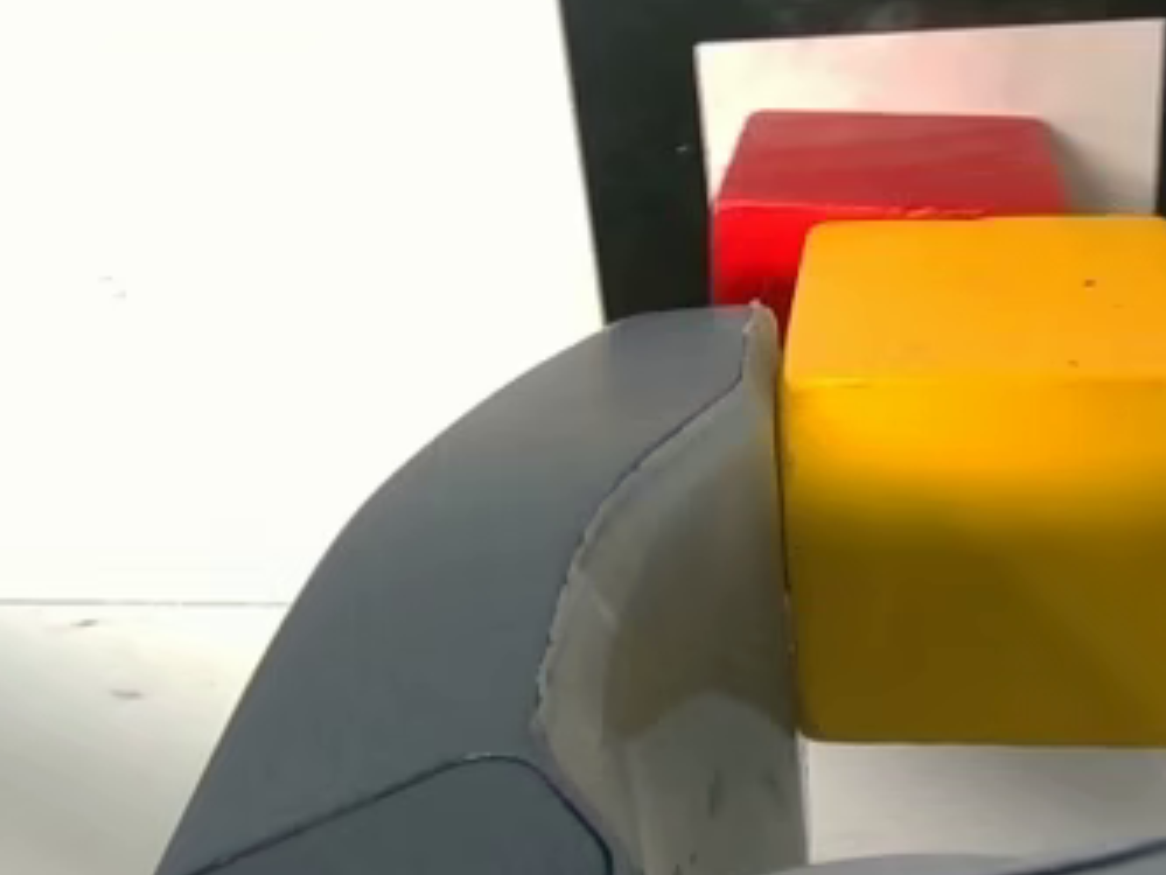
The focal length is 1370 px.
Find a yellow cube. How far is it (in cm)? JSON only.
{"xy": [1017, 407], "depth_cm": 11.2}
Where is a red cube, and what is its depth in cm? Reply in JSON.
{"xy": [807, 166], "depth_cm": 16.5}
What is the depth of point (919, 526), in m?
0.117
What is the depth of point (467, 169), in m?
0.196
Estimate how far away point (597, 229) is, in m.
0.198
